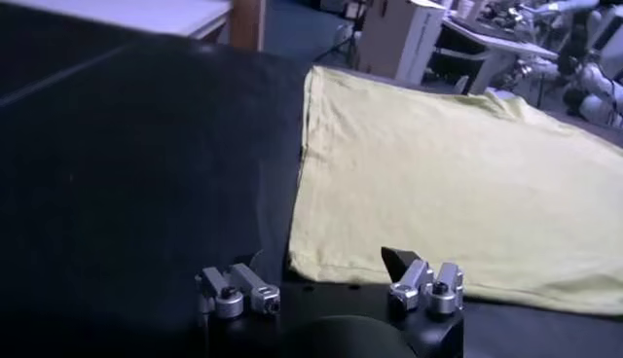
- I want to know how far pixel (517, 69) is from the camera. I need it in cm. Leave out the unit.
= 210.5
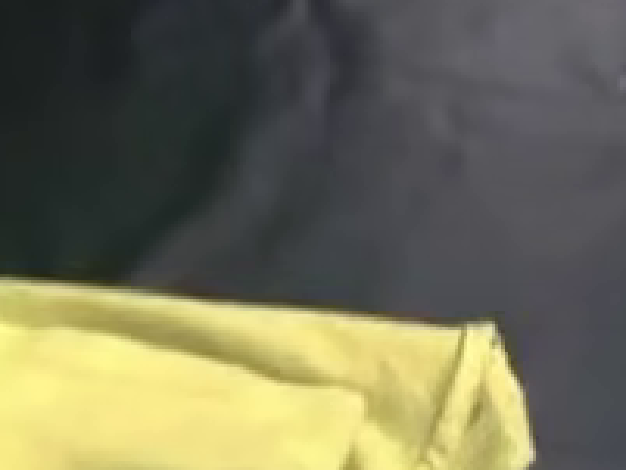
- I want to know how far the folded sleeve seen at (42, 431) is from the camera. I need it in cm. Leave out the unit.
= 26.9
